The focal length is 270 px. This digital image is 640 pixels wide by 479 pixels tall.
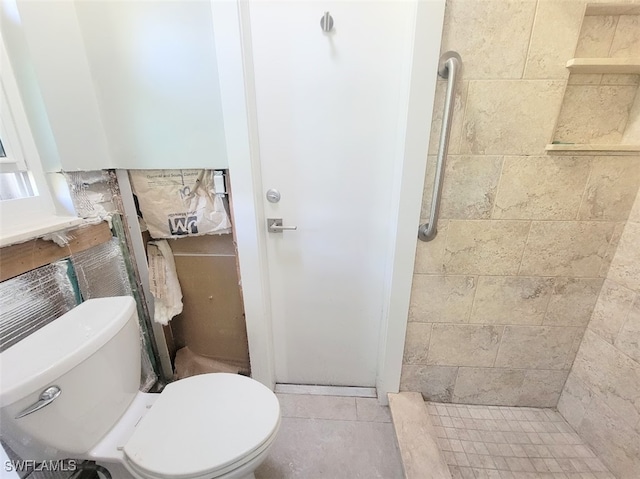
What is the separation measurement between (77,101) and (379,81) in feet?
3.78

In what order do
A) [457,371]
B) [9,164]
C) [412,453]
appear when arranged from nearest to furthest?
[9,164] < [412,453] < [457,371]

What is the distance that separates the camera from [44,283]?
3.07 ft

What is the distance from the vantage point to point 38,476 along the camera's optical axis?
0.87 meters

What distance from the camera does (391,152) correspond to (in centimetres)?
115

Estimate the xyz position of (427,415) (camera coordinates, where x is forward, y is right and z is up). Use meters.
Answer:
(1.27, 0.51, -0.83)

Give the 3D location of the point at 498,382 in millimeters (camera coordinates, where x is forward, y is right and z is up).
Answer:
(1317, 869, -696)

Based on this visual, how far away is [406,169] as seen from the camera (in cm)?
101

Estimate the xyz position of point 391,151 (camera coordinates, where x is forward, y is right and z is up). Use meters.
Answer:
(1.14, 0.30, 0.37)

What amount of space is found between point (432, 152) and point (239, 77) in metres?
0.76

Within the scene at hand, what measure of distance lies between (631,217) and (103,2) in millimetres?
2118

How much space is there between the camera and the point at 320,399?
1466mm

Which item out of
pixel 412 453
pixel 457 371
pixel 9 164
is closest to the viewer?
pixel 9 164

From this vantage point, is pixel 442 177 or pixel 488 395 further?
pixel 488 395

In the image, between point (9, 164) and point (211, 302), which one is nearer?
point (9, 164)

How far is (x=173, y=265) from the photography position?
4.49 ft

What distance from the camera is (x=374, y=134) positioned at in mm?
1132

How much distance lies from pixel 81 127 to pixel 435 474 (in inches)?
74.8

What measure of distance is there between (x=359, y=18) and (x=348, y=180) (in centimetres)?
59

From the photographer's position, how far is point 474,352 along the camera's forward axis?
1.27 meters

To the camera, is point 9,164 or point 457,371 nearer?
point 9,164

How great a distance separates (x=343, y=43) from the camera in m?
1.04

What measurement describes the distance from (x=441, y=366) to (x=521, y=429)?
44 centimetres
